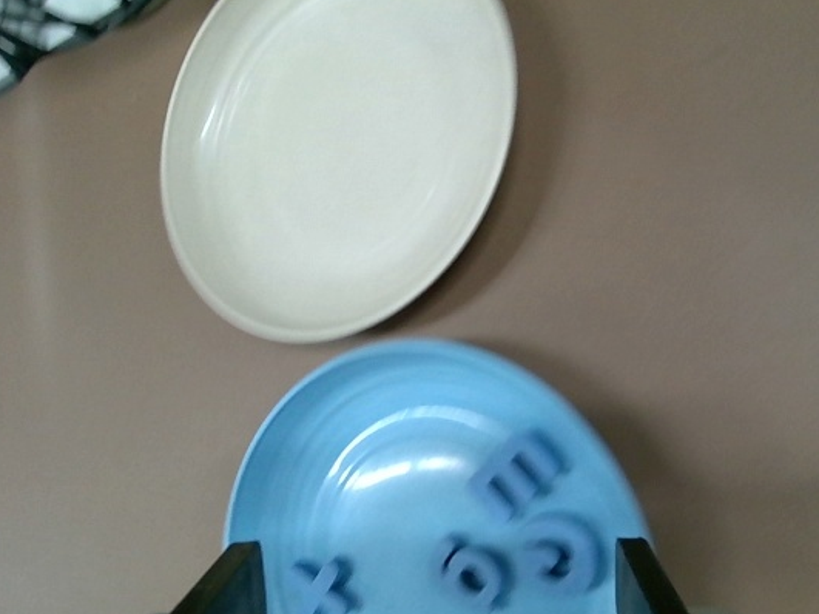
### Is the cream plate @ (338,127) higher or lower than the gripper's aim point in the wrist camera, and by what distance? Use millimetres. No need to be exact.
144 mm up

### How should I move, left or right, to get my gripper in line with the cream plate @ (338,127)?
left

### How big is the gap between the gripper tips and the blue plate @ (437,509)? Use millimetres. No need to be exact.
around 95 mm

### Along the approach vector, what's the offset from the TCP to the cream plate @ (338,127)? Use millimetres. No need to be exact.
around 148 mm

